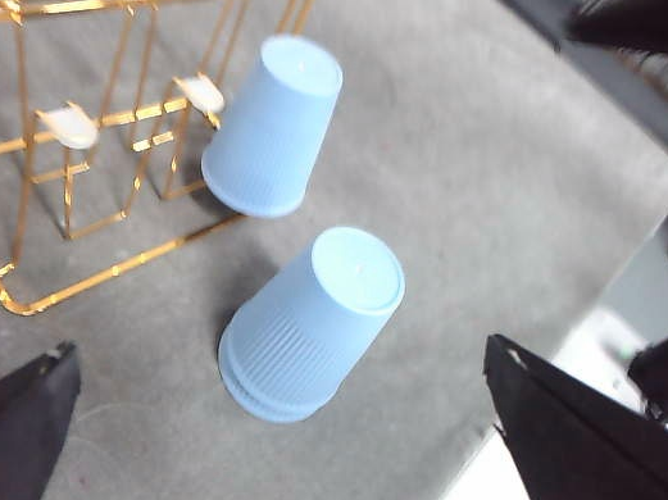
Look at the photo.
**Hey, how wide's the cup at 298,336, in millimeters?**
I'd estimate 67 mm.

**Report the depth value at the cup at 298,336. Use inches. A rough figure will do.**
It's roughly 12 in from the lens.

